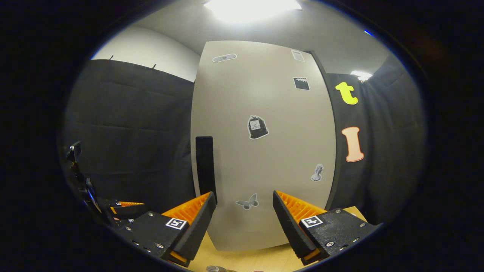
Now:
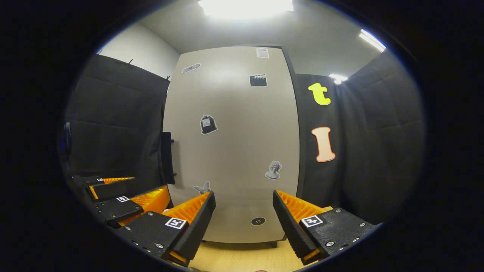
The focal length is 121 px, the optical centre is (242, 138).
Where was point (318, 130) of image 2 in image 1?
[347, 130]
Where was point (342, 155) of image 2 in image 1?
[370, 155]
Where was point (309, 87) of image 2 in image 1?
[336, 87]
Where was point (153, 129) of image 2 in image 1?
[186, 131]
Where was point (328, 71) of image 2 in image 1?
[351, 70]
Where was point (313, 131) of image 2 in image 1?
[343, 131]
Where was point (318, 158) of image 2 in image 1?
[348, 159]
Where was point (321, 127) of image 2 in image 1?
[350, 127]
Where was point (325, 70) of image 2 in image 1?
[349, 68]
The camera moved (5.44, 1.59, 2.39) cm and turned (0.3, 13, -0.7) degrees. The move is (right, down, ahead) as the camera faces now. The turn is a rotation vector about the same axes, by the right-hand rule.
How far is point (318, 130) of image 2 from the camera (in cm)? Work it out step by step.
In image 1: (347, 130)
Lens distortion: too large to triangulate
Estimated depth ≈ 76.7 cm
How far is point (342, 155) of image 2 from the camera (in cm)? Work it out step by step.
In image 1: (370, 155)
Lens distortion: too large to triangulate
Estimated depth ≈ 66.2 cm
